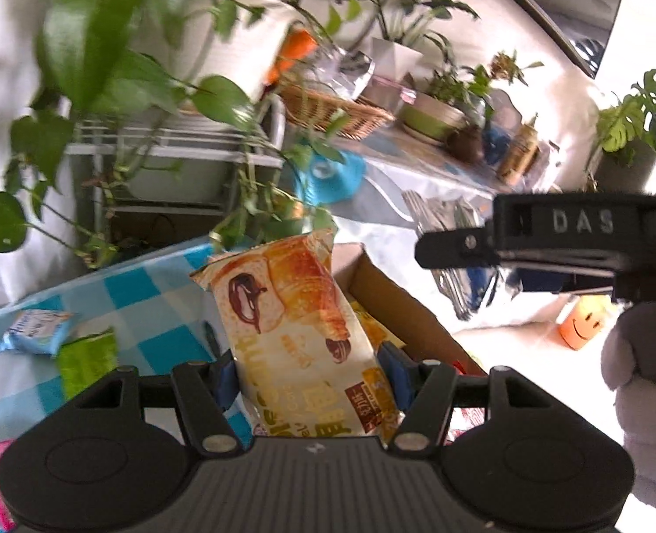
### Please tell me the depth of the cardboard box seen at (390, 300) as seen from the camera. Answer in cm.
Estimated at 35.7 cm.

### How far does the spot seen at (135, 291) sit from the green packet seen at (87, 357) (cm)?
Looks like 11.3 cm.

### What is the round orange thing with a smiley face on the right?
A smiley-face ball

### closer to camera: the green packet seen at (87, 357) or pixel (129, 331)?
The green packet seen at (87, 357), by the look of it.

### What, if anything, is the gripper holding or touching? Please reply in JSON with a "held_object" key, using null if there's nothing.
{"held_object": "packaged pastry snack"}

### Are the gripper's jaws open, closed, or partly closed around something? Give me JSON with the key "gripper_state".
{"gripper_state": "partly closed around something"}

